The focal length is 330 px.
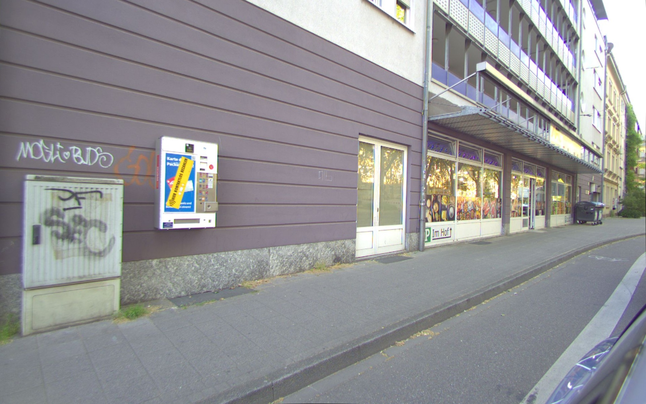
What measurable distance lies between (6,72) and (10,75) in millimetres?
35

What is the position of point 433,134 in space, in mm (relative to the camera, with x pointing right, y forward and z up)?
(3214, 9343, 1701)

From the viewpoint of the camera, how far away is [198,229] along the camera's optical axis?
14.3ft

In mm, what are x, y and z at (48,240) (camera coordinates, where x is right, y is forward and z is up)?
(-2466, 3051, -376)

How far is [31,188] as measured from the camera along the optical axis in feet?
9.67

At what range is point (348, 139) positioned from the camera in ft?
20.8

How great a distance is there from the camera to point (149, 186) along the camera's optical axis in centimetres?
394

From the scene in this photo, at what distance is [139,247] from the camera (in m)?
3.86

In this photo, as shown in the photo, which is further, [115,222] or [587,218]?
[587,218]

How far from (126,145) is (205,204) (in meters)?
1.06

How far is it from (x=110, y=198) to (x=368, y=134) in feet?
15.9

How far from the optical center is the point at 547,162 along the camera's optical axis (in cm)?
1620

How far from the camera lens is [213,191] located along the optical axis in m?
4.19

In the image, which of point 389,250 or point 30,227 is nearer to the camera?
point 30,227

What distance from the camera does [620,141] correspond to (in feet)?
123

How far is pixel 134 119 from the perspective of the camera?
3822mm

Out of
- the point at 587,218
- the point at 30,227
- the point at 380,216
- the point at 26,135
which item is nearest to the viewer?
the point at 30,227

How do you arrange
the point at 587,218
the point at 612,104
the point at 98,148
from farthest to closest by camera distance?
the point at 612,104
the point at 587,218
the point at 98,148

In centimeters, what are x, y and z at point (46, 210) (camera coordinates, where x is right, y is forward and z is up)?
(-247, 303, -11)

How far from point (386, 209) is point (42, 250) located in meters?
5.99

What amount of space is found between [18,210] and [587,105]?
29.7 metres

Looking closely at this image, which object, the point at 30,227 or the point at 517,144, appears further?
the point at 517,144

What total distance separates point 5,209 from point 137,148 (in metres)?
1.28
